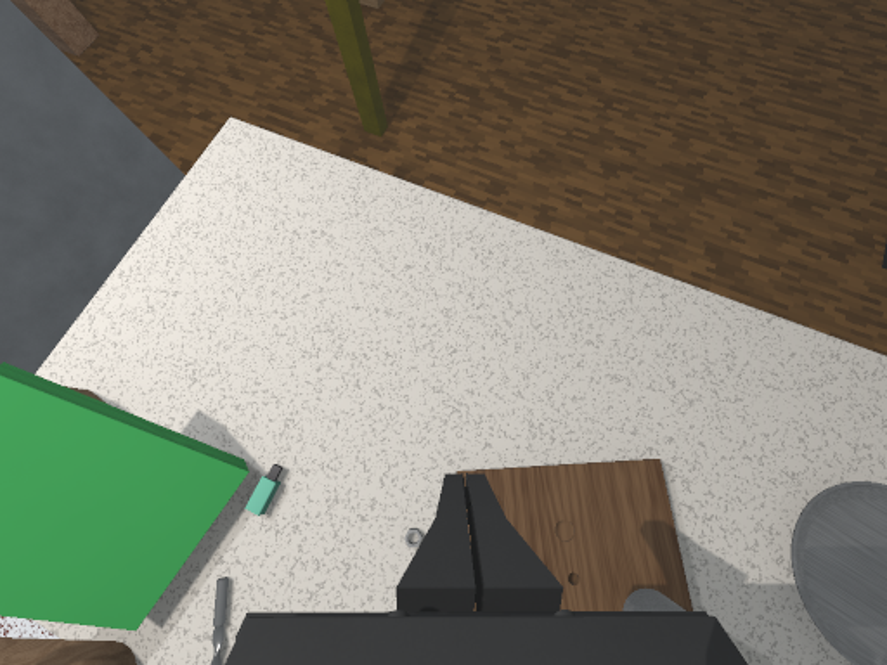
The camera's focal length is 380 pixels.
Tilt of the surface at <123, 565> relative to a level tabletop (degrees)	46 degrees
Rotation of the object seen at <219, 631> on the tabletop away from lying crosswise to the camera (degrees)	86 degrees
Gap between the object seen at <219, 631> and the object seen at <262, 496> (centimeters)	5.3 cm
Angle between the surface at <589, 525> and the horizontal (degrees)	0 degrees
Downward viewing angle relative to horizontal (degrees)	73 degrees
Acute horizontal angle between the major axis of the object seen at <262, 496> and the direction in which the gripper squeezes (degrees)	66 degrees
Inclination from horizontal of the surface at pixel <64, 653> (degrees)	90 degrees
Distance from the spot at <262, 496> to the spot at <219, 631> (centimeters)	10.2 cm
